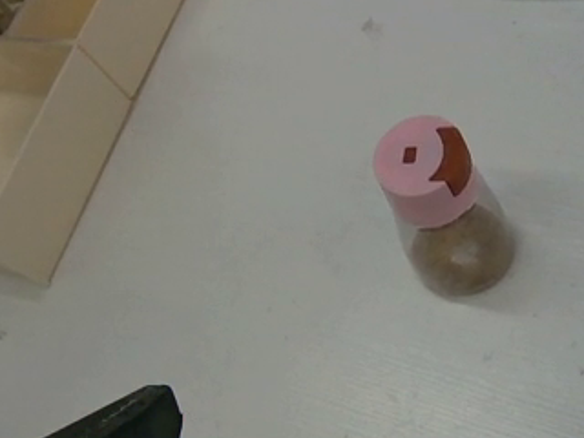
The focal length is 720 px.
Does the camera see the surface at (495,8) at a greater distance than the pink-capped jar at (440,205)?
A. No
B. Yes
B
Does the camera see the surface at (526,81) at a greater distance than the surface at (61,86)?
A. Yes
B. No
B
Guess how far the surface at (88,336) is from the lens.
A. 230 mm
B. 345 mm
C. 777 mm
D. 518 mm
D
Please tell me the depth of the surface at (311,261) as seen from the camera.
A. 472 mm
B. 679 mm
A
Checking: how far is the surface at (469,19) from the surface at (61,86)?
A. 141 mm
B. 1275 mm
C. 612 mm
D. 293 mm
D
i need the depth for the surface at (307,272)
A. 896 mm
B. 129 mm
C. 246 mm
D. 469 mm
D
Work out how far the surface at (469,19) is from the camera's viewpoint.
A. 517 mm
B. 238 mm
A
Kindly provide the distance between the pink-capped jar at (440,205) and the surface at (307,272).
A. 144 mm
B. 32 mm
C. 15 mm
D. 67 mm
A
